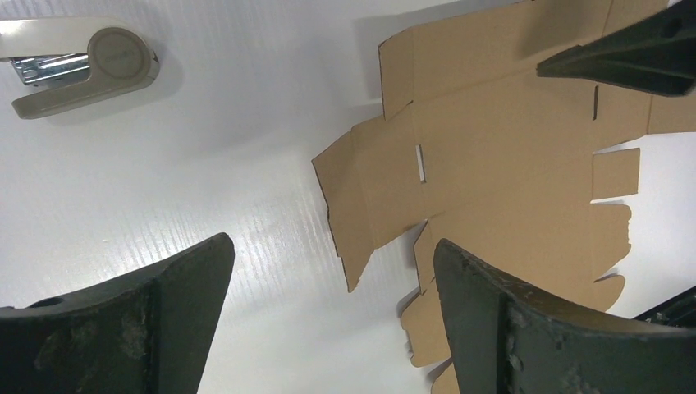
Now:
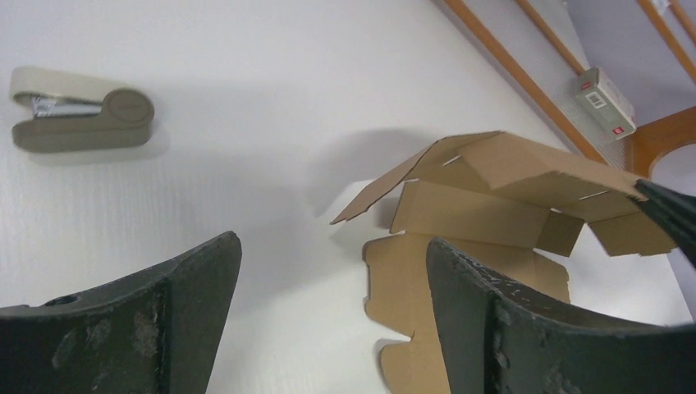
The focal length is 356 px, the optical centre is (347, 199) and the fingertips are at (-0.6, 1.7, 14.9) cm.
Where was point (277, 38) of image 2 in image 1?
out of view
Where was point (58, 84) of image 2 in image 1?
[30, 42]
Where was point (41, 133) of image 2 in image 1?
[42, 108]
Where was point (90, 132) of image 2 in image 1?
[89, 98]
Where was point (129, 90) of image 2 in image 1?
[111, 31]
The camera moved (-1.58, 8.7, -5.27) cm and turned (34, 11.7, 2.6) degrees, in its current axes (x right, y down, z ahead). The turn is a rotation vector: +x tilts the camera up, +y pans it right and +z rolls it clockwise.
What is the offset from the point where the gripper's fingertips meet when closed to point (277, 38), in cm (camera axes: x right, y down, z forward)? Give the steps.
In image 1: out of view, so can't triangulate
Depth ≈ 30.4 cm
Right of the camera ≈ -6.0 cm
Down from the camera ≈ -13.9 cm
From the fingertips = (right, down, depth) - fingertips = (-6.0, -13.9, 30.4) - (-0.6, 1.7, 14.9) = (-5.4, -15.6, 15.5) cm
Is that point where the fingertips would close? no
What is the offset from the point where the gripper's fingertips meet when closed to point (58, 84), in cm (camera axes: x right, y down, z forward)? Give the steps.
In image 1: (30, 42)
Lens distortion: small
Corrected for the turn = (30, 42) rotated by (-34, -11.7, -2.6) degrees = (-100, 272)
Shift in y = 272 - 84 = 188 px
Pixels from centre = 272 - 199 = 73 px
Depth = (focal length · move down - pixels from centre · move ahead) / shift = (356 · 8.7 - 73 · (-5.27)) / 188 = (3097.2 - (-384.71)) / 188 = 3481.91 / 188 = 18.5 cm
Right of the camera ≈ -15.2 cm
Down from the camera ≈ -6.1 cm
From the fingertips = (right, down, depth) - fingertips = (-15.2, -6.1, 18.5) - (-0.6, 1.7, 14.9) = (-14.6, -7.8, 3.6) cm
Is that point where the fingertips would close? no
